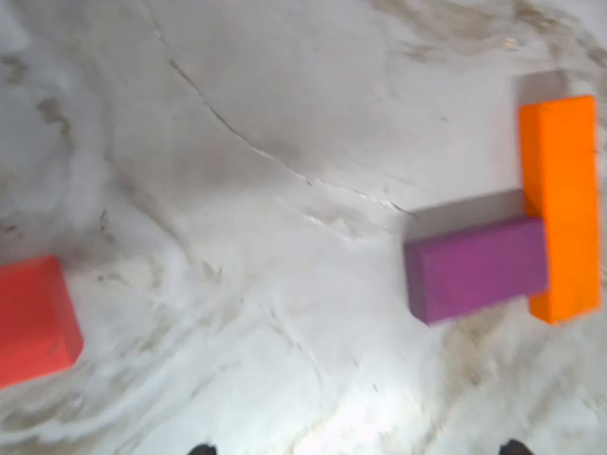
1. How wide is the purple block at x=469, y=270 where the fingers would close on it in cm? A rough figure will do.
3 centimeters
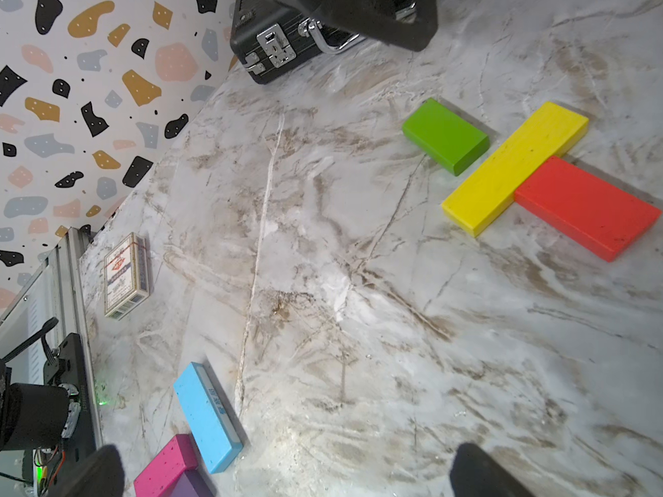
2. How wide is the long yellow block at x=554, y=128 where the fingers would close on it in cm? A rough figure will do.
3 centimeters
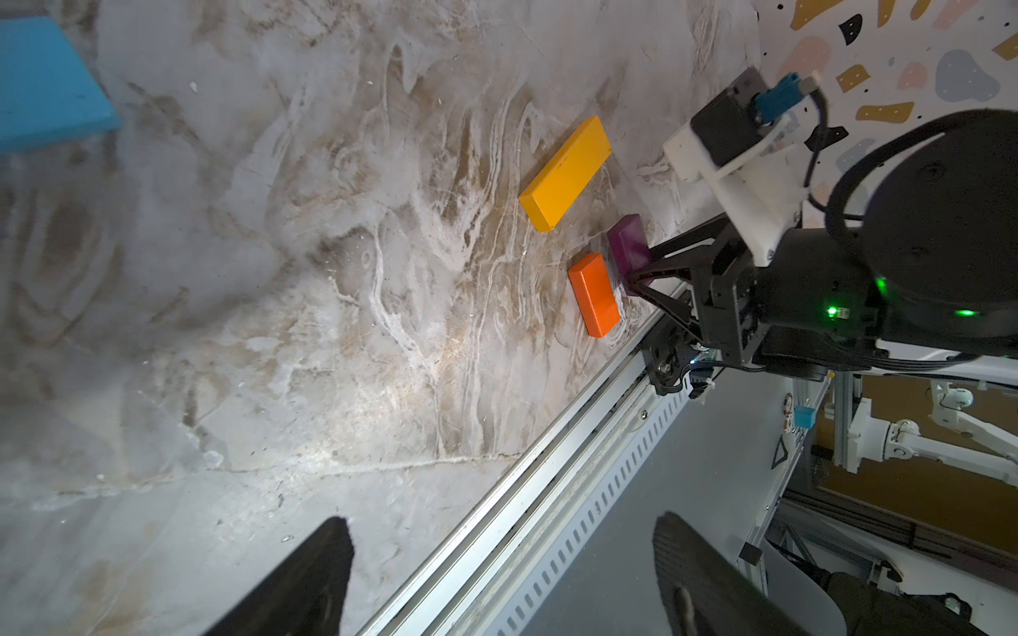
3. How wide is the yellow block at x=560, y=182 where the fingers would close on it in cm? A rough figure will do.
3 centimeters
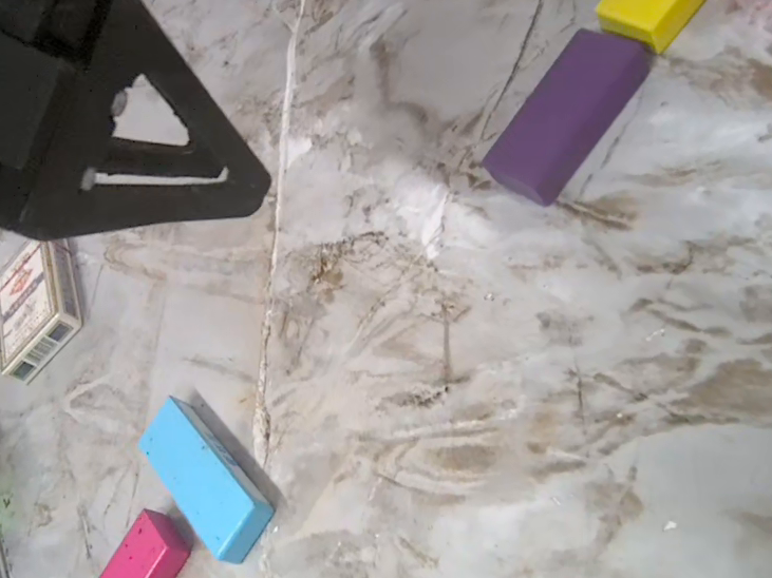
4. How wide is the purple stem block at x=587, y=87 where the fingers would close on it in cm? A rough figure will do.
3 centimeters
